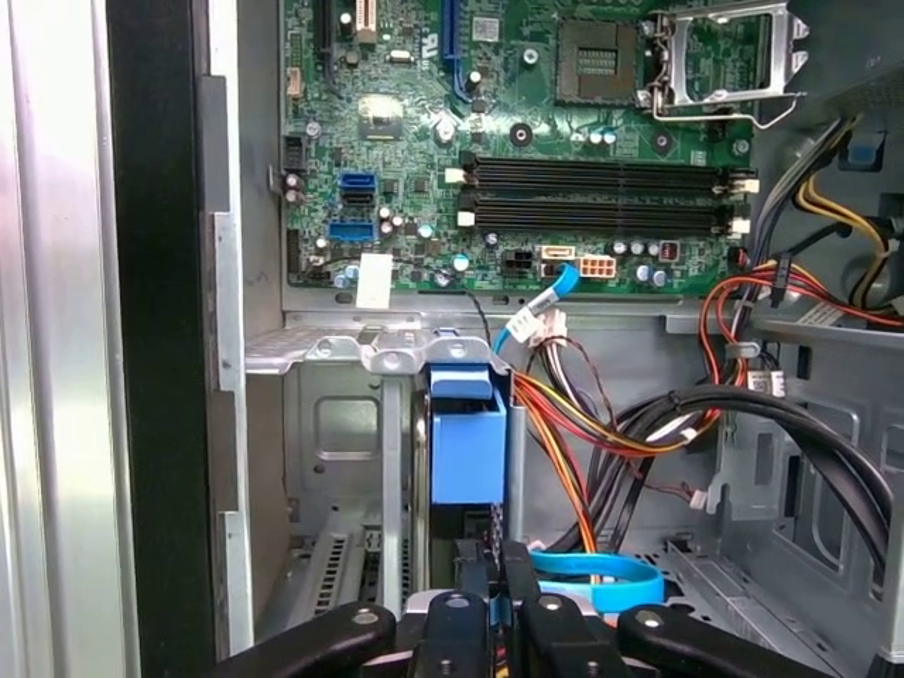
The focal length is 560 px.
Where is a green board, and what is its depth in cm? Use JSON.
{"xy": [377, 112], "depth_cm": 27.8}
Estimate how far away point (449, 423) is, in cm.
15.6
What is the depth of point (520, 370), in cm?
31.0
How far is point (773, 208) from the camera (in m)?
0.291
